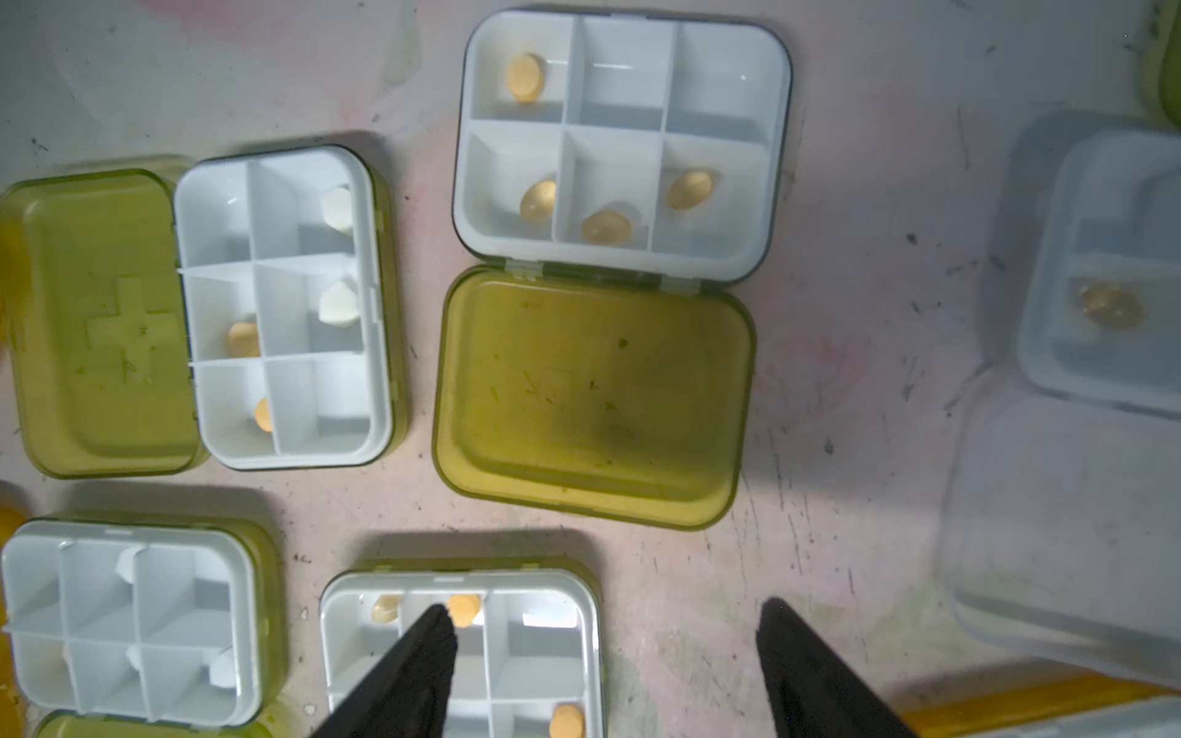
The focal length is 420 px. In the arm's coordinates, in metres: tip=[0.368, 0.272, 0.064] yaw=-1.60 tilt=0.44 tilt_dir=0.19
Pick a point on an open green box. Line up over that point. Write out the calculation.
Open green box: pixel (600, 272)
Going straight down, the gripper lands at: (610, 530)
Gap right in the image ≈ -0.003 m
Gap up in the image ≈ 0.082 m
Image right, in the arm's axes = (cos(yaw), sin(yaw)) = (cos(-1.60), sin(-1.60)) = (-0.029, -1.000)
Image up, in the arm's axes = (-sin(yaw), cos(yaw)) = (1.000, -0.029)
Move = gap right × image right + gap up × image up = -0.003 × (-0.029, -1.000) + 0.082 × (1.000, -0.029) = (0.082, 0.001) m
Goal = tip + move = (0.368, 0.272) + (0.082, 0.001) = (0.450, 0.273) m
Length of the move = √(0.082² + 0.001²) = 0.082 m
Lined up before the move (within 0.02 m)? 0.082 ≥ 0.02, so no
